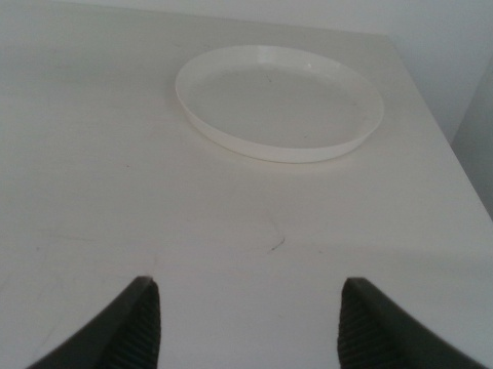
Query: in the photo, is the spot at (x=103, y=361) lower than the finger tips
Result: Yes.
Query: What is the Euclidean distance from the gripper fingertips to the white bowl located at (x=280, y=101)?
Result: 345 millimetres.
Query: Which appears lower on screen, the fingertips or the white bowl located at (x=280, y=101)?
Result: The fingertips.
